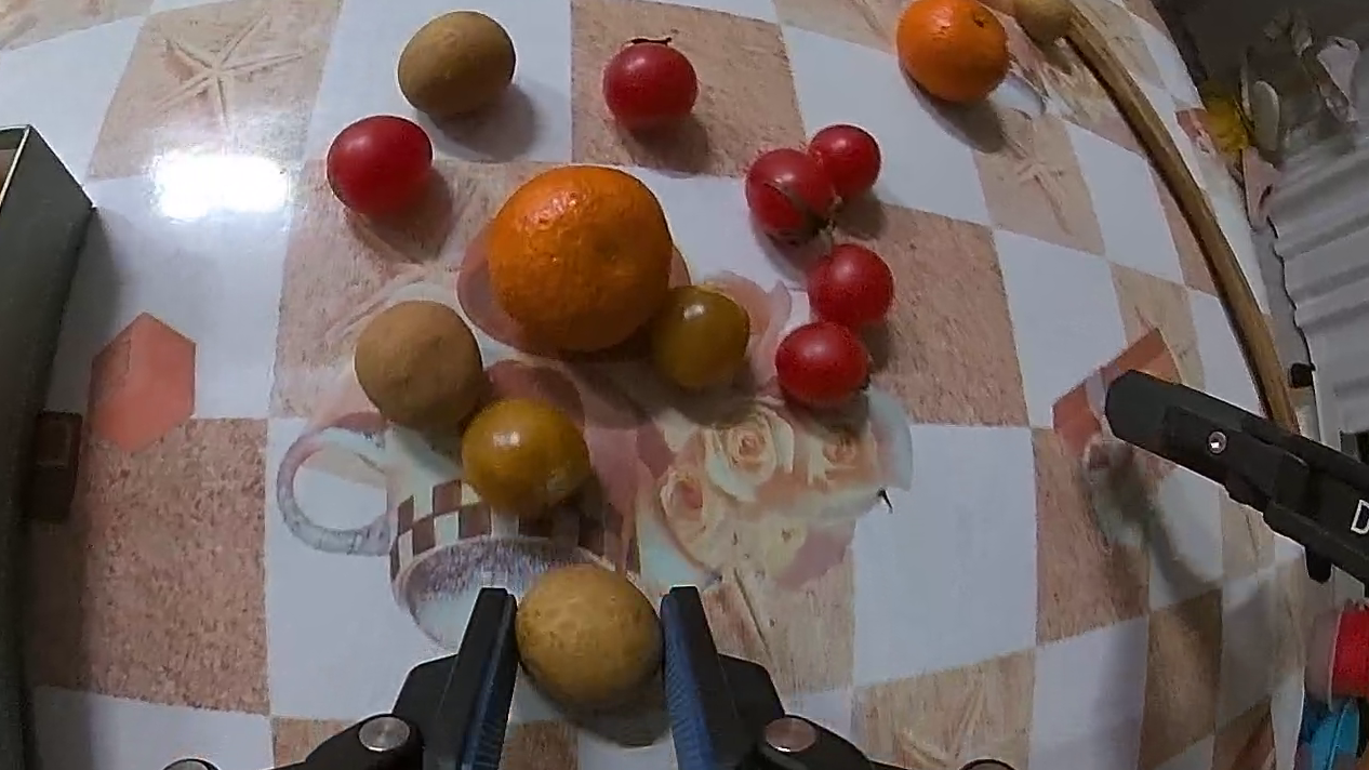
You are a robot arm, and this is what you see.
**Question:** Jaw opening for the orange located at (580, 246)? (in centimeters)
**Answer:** 3.5 cm

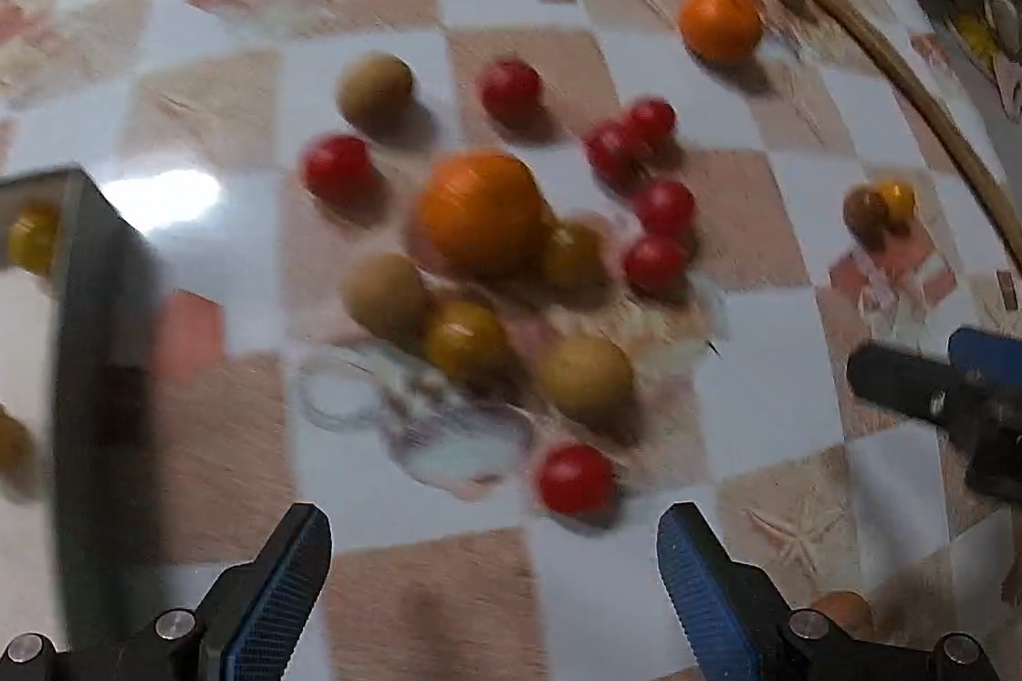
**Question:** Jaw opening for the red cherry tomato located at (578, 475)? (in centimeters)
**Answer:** 2.2 cm

